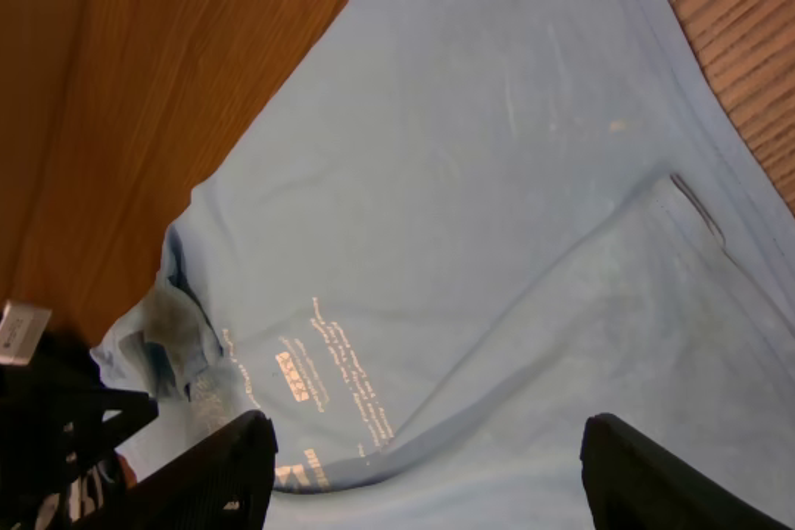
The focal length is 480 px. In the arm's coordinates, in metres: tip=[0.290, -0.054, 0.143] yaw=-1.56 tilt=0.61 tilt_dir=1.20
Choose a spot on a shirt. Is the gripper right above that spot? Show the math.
Shirt: at (476, 220)
Going straight down, the gripper lands at: (610, 279)
Offset right in the picture ≈ -0.073 m
Offset up in the picture ≈ 0.023 m
Picture right, in the arm's axes = (cos(yaw), sin(yaw)) = (cos(-1.56), sin(-1.56)) = (0.011, -1.000)
Picture up, in the arm's axes = (-sin(yaw), cos(yaw)) = (1.000, 0.011)
Move = offset right · picture right + offset up · picture up = -0.073 · (0.011, -1.000) + 0.023 · (1.000, 0.011) = (0.022, 0.073) m
Target = tip + move = (0.290, -0.054) + (0.022, 0.073) = (0.312, 0.019) m
Length of the move = √(0.022² + 0.073²) = 0.076 m
Lined up (within 0.02 m)? 0.076 ≥ 0.02, so no
